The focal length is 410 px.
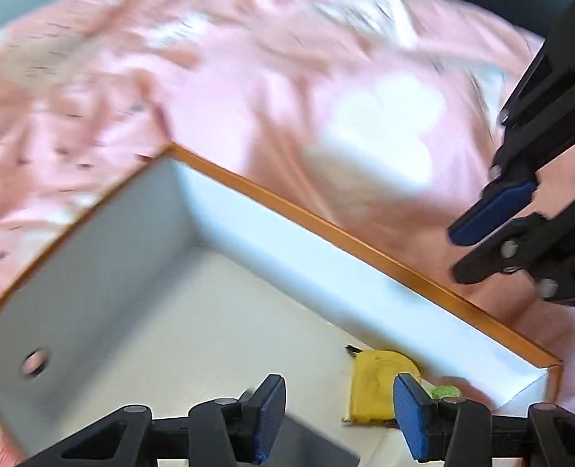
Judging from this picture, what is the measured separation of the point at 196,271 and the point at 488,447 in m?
0.24

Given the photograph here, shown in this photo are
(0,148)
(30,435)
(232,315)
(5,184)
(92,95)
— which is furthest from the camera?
(92,95)

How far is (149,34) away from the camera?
524 millimetres

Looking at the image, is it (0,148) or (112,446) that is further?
(0,148)

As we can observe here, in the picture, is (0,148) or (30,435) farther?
(0,148)

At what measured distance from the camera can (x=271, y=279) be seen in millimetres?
275

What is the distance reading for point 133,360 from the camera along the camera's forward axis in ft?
0.80

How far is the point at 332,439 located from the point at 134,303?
15.7 cm

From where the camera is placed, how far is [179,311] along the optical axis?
0.27m

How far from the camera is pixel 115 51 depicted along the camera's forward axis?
48.8 centimetres

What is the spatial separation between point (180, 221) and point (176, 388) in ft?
0.36

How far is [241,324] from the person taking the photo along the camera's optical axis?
26.0cm

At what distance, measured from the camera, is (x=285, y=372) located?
0.24 meters

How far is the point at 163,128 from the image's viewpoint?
37.0cm

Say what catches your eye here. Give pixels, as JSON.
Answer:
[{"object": "dark grey carton", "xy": [308, 447]}, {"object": "yellow round-cornered case", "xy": [374, 387]}]

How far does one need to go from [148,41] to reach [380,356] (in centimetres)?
51.0

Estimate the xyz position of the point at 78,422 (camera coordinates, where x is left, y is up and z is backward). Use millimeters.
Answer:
(135, -111, -216)

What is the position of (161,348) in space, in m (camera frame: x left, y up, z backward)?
(0.082, -0.071, -0.250)
